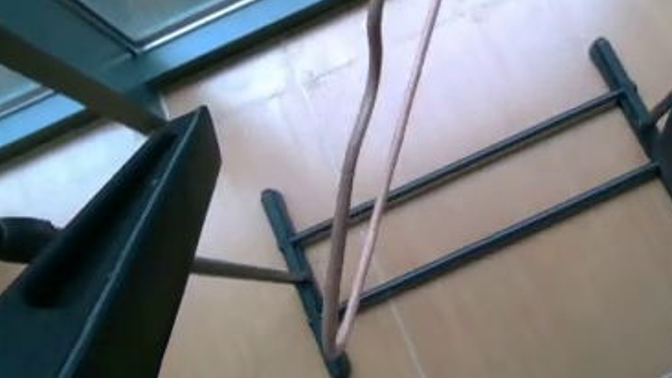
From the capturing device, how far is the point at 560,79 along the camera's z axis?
115.8cm

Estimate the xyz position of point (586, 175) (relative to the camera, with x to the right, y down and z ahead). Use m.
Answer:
(0.485, -0.027, 1.116)

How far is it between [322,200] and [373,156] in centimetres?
13.6

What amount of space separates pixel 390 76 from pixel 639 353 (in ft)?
2.342

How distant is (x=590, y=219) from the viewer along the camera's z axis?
1.100 meters

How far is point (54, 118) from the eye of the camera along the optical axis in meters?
1.318

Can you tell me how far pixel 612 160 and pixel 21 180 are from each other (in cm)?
124.4

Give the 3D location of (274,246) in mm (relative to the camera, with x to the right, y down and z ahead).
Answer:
(-118, 112, 1224)

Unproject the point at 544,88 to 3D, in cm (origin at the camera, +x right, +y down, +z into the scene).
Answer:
(42.1, -20.3, 116.2)

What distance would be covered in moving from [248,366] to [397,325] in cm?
29.8

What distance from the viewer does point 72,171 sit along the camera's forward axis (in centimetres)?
135.5

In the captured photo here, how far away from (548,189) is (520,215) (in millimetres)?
74

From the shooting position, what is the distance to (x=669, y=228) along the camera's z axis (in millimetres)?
1062

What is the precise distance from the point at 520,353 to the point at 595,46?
0.617 meters

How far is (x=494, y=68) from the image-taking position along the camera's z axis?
1.191 meters

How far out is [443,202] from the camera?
3.835ft

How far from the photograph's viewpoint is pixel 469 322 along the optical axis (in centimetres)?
112.2

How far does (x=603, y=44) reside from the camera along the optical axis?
113.3cm
